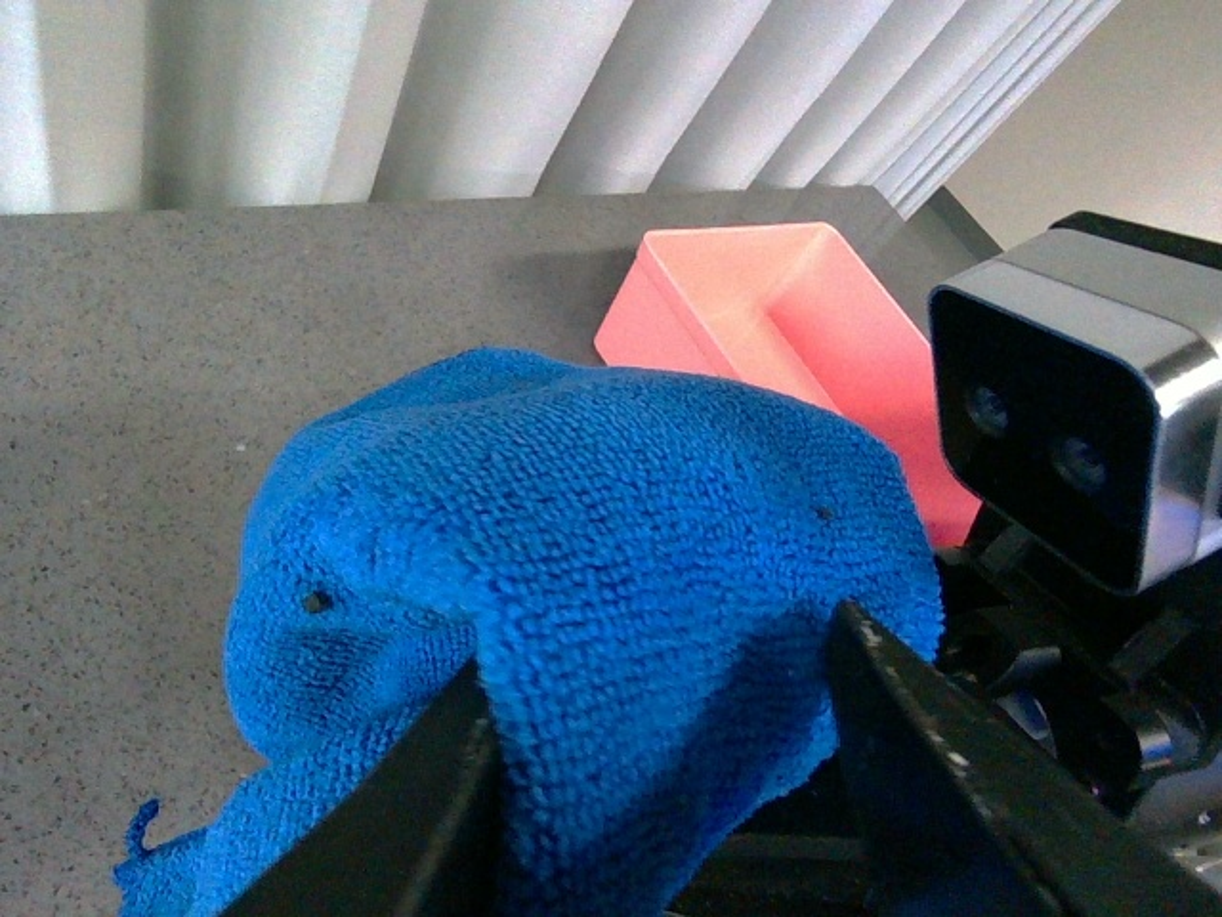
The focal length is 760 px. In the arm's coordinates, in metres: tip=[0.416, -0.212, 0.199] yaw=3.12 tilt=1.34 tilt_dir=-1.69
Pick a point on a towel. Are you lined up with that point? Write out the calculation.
Towel: at (573, 518)
Going straight down, the gripper lands at: (677, 630)
Offset right in the image ~ -0.021 m
Offset up in the image ~ 0.001 m
Image right, in the arm's axes = (cos(yaw), sin(yaw)) = (cos(3.12), sin(3.12)) = (-1.000, 0.022)
Image up, in the arm's axes = (-sin(yaw), cos(yaw)) = (-0.022, -1.000)
Move = offset right * image right + offset up * image up = -0.021 * (-1.000, 0.022) + 0.001 * (-0.022, -1.000) = (0.021, -0.001) m
Target = tip + move = (0.416, -0.212) + (0.021, -0.001) = (0.437, -0.213) m
Distance to move = sqrt(0.021**2 + (-0.001)**2) = 0.021 m
Lined up (within 0.02 m)? 0.021 >= 0.02, so no
